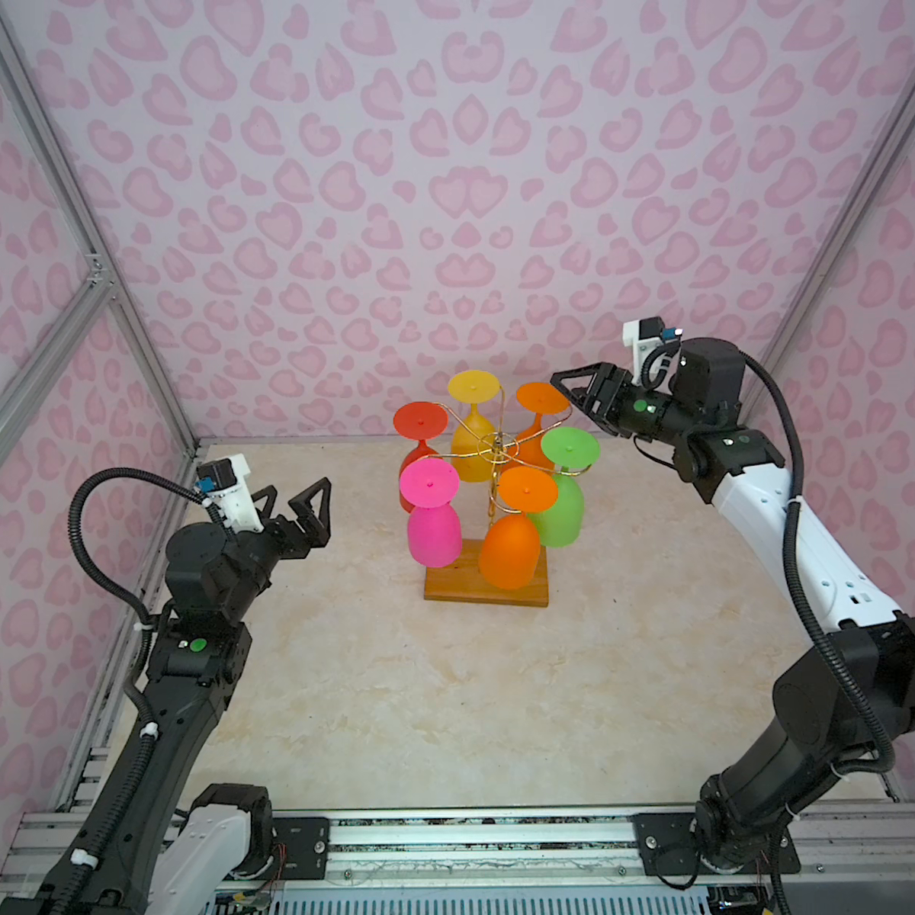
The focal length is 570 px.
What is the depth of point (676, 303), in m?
1.028
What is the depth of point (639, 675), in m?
0.902
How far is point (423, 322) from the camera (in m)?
1.054
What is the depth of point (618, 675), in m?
0.902
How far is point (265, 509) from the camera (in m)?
0.751
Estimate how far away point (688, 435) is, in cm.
62.4
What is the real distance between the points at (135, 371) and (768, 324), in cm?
118.1
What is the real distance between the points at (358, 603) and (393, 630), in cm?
8.1
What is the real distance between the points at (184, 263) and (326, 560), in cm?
56.1
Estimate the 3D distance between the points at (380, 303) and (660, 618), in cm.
73.2
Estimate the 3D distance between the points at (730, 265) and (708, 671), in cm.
67.7
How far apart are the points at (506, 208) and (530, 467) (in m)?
0.444
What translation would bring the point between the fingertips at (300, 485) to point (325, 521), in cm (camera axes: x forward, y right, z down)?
-5.5, 4.3, 4.4
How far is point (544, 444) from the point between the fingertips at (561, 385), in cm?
9.5
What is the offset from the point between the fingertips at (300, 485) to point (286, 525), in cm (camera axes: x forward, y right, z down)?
-9.6, 0.7, 4.6
